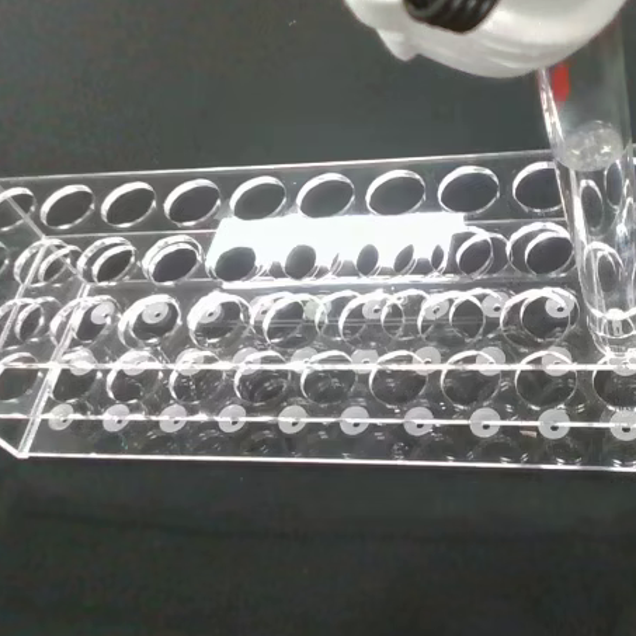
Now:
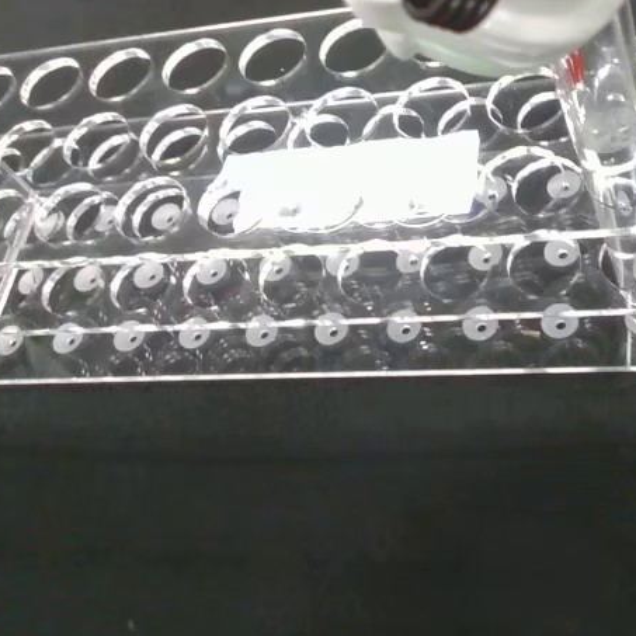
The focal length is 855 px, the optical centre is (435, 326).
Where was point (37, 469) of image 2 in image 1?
[85, 534]
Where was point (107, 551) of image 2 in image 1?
[149, 611]
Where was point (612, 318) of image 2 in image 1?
[600, 428]
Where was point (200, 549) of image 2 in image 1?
[233, 613]
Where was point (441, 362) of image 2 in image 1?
[450, 455]
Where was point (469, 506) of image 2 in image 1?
[472, 584]
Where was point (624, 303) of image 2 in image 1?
[611, 418]
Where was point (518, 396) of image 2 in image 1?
[516, 489]
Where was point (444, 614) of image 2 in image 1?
out of view
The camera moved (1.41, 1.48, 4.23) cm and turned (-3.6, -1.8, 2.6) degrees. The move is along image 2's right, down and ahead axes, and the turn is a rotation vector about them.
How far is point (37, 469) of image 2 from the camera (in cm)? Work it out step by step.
Match in image 1: (85, 534)
Lens distortion: small
Without the rotation = (85, 534) rotated by (3.6, 1.8, -2.6) degrees = (129, 490)
Disparity in x = 129 - 37 = 92 px
Pixels from centre = 129 - 435 = -306 px
Depth = (focal length * move right - pixels from centre * move ahead) / disparity = (855 * 1.41 - (-306) * 4.23) / 92 = (1205.55 - (-1294.38)) / 92 = 2499.93 / 92 = 27.2 cm
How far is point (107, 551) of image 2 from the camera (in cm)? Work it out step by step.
Match in image 1: (149, 611)
Lens distortion: small
Without the rotation = (149, 611) rotated by (3.6, 1.8, -2.6) degrees = (195, 562)
Disparity in x = 195 - 107 = 88 px
Pixels from centre = 195 - 435 = -240 px
Depth = (focal length * move right - pixels from centre * move ahead) / disparity = (855 * 1.41 - (-240) * 4.23) / 88 = (1205.55 - (-1015.2)) / 88 = 2220.75 / 88 = 25.2 cm
